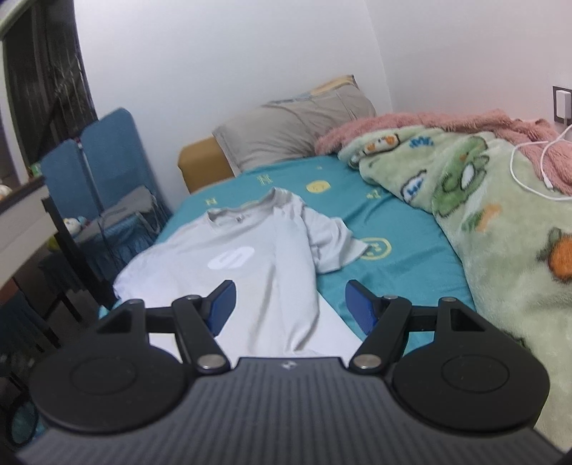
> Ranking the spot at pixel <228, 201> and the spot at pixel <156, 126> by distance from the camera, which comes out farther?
The spot at pixel <156, 126>.
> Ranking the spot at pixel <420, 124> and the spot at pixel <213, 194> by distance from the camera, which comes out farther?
The spot at pixel <213, 194>.
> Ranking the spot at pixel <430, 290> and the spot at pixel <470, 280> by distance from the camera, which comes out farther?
The spot at pixel <430, 290>.
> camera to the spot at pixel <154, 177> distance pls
128.1 centimetres.
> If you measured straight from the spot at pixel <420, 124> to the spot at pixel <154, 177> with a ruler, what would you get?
125.9 centimetres.
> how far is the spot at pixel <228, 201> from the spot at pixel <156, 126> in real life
71.3 centimetres.
